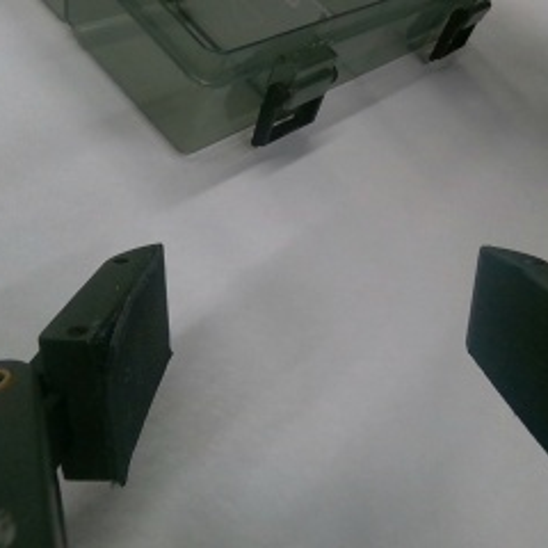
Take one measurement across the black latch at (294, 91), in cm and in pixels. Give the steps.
Actual size: about 3.3 cm
Edge pixels: (266, 143), (318, 49)
Apparent size = sqrt((318 - 266)^2 + (143 - 49)^2) = 107 px
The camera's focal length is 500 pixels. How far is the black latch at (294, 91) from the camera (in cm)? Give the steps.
Depth = focal length * actual size / apparent size = 500 * 3.3 / 107 = 15.4 cm
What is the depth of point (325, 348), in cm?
14.4
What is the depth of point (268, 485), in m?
0.12
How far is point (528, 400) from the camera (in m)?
0.08
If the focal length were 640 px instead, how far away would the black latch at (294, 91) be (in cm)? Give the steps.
Depth = focal length * actual size / apparent size = 640 * 3.3 / 107 = 19.7 cm
